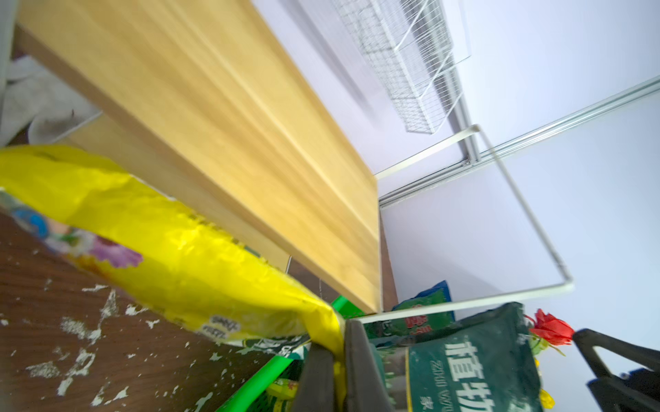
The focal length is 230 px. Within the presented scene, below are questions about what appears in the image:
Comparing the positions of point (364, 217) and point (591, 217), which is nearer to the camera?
point (364, 217)

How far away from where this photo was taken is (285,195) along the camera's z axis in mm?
178

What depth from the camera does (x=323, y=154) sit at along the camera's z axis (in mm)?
251

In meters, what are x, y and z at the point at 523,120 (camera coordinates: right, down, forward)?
(0.587, -0.240, 0.713)

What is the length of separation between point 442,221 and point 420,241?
104 millimetres

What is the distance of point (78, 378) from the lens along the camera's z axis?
19.8cm

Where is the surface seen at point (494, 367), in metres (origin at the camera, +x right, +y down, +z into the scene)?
(0.174, 0.166, 0.249)

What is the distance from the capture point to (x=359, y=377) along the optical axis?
64mm

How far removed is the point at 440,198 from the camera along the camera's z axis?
0.88 m

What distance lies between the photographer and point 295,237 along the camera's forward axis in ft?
0.57

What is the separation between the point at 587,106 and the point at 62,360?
1176mm

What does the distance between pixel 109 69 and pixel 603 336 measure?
0.36m

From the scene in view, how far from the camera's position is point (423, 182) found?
92.1cm

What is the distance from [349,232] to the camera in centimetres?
24.0

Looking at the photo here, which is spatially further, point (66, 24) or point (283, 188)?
point (283, 188)

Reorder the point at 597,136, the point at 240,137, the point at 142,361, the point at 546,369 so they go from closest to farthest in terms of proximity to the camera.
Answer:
the point at 240,137 < the point at 142,361 < the point at 546,369 < the point at 597,136

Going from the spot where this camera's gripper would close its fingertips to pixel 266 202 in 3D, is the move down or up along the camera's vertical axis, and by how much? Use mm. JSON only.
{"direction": "up", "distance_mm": 51}

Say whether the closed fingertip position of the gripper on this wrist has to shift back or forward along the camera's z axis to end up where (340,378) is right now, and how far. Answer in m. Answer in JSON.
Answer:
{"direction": "back", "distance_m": 0.022}

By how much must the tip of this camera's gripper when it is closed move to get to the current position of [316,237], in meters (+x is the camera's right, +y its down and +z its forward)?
(-0.014, -0.024, 0.098)

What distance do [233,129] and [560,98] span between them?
0.91 m

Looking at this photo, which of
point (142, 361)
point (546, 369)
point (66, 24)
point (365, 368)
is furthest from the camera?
point (546, 369)

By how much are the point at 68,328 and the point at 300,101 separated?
0.29 m

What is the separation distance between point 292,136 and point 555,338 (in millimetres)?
644

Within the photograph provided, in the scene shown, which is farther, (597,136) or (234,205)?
(597,136)

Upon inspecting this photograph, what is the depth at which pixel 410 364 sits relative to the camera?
27.5cm

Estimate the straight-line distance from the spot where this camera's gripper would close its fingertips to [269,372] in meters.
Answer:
0.19

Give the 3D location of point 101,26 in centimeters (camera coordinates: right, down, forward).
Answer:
(-11.0, -7.9, 11.0)
